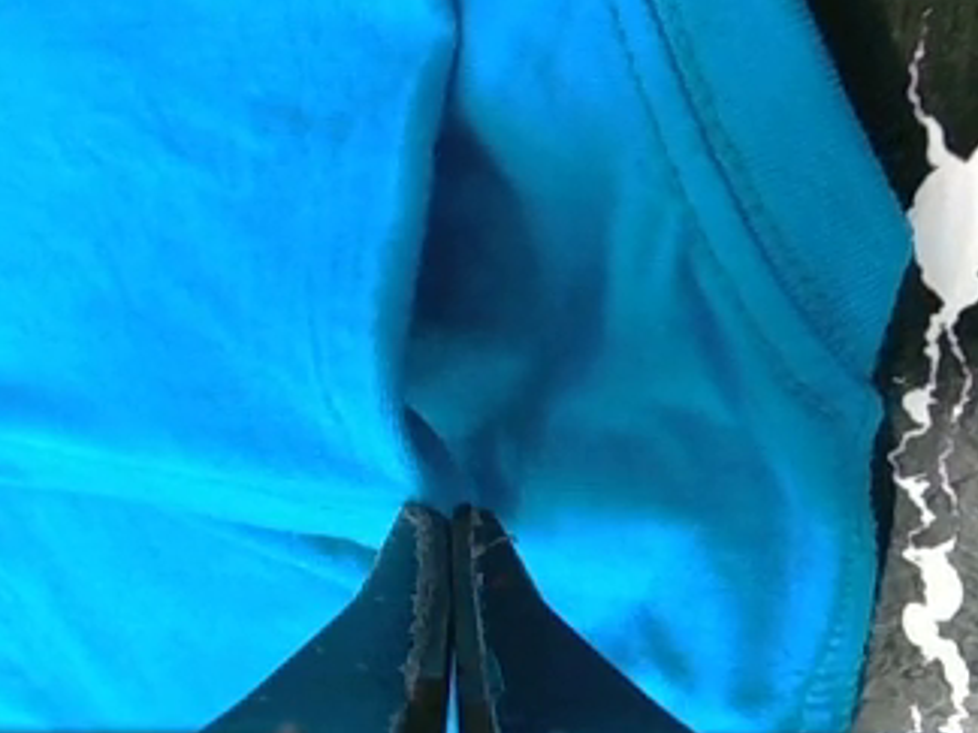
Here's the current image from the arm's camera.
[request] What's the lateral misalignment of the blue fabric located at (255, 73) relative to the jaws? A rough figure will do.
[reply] That's 1 inch left.
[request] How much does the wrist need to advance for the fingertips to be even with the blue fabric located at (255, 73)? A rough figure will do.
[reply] Still 2 inches.
